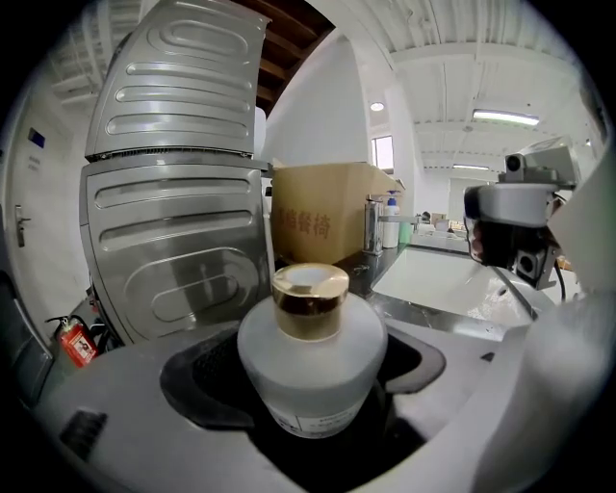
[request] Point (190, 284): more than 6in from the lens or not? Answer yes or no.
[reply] Yes
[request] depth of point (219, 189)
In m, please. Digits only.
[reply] 0.347
